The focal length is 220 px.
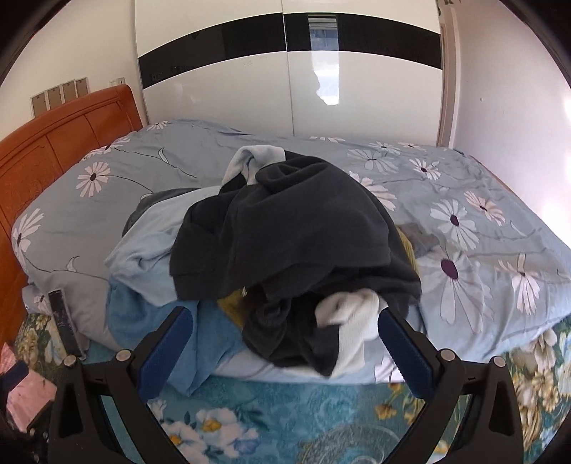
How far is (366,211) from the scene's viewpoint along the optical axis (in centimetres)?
23.7

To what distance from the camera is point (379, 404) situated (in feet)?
0.71

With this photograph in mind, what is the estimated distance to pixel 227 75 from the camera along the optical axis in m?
1.01

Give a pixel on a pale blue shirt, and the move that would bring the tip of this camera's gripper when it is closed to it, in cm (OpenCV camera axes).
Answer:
[150,246], offset (-19.4, -3.4, 14.1)

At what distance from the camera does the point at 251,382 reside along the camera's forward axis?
267 millimetres

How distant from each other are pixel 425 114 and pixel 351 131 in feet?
1.78

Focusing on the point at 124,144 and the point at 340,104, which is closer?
the point at 124,144

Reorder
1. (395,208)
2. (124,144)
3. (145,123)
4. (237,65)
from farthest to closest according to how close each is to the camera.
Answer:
(145,123) → (237,65) → (124,144) → (395,208)

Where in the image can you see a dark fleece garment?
(285, 228)

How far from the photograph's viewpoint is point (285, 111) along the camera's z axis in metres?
1.16

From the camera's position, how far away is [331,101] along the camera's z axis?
1082mm

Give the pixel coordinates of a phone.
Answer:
[64, 321]

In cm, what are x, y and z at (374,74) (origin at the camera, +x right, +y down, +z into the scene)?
(53.1, -100.2, 91.5)

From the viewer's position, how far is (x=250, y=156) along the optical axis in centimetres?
32.5

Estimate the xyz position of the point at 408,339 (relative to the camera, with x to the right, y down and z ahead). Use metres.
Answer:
(0.056, 0.043, 0.080)

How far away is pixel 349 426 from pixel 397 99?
4.925ft

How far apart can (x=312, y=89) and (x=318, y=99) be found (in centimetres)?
6.9

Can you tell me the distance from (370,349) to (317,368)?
0.10 meters

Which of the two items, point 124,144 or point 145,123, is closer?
point 124,144

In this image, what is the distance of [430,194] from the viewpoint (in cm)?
51.5
